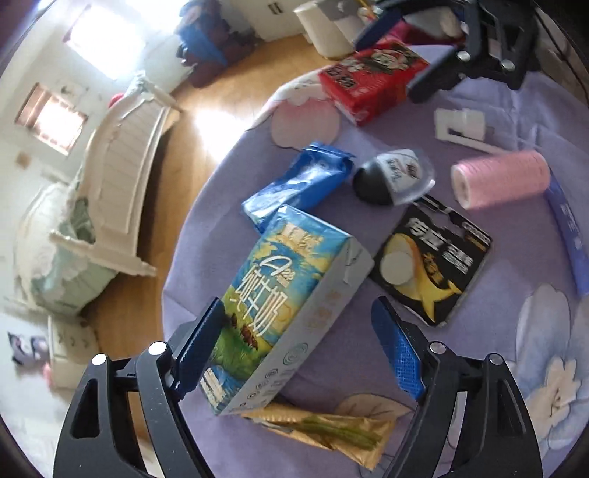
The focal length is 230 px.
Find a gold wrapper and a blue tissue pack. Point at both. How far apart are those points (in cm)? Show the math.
Gold wrapper: at (317, 428), depth ≈ 10.5 cm
Blue tissue pack: at (320, 168), depth ≈ 15.0 cm
Gap across the image ≈ 16.5 cm
Depth gap = 15.0 - 10.5 = 4.5 cm
Distance = √(gap across the image² + depth gap²) = √(16.5² + 4.5²) = 17.1 cm
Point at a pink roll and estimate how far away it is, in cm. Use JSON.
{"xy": [473, 188], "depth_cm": 9.5}
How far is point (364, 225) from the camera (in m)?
0.14
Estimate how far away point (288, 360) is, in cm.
11.2
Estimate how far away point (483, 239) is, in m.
0.10
